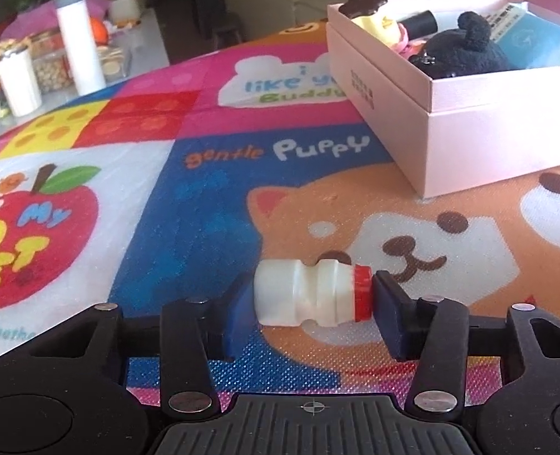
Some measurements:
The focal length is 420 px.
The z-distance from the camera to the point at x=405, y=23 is 0.313 metres.
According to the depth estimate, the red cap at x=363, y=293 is 0.138 metres from the camera.
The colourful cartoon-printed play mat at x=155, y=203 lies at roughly 0.240 metres from the camera.
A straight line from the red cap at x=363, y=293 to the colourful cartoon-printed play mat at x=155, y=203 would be 0.149 metres long.
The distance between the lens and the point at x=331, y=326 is 0.147 metres.
